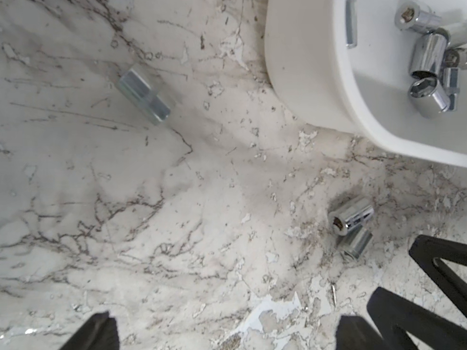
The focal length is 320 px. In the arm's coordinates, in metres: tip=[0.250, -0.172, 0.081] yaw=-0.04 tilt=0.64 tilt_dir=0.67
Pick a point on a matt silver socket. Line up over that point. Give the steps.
Matt silver socket: pixel (346, 218)
Going straight down, the gripper lands at: (153, 249)
Gap right in the image ~ 0.116 m
Gap up in the image ~ 0.002 m
Image right, in the arm's axes = (cos(yaw), sin(yaw)) = (cos(-0.04), sin(-0.04)) = (0.999, -0.040)
Image up, in the arm's axes = (-sin(yaw), cos(yaw)) = (0.040, 0.999)
Move = gap right * image right + gap up * image up = 0.116 * (0.999, -0.040) + 0.002 * (0.040, 0.999) = (0.116, -0.003) m
Goal = tip + move = (0.250, -0.172) + (0.116, -0.003) = (0.366, -0.175) m
Distance to move = sqrt(0.116**2 + (-0.003)**2) = 0.116 m
Lined up to begin with (within 0.02 m)? 0.116 >= 0.02, so no
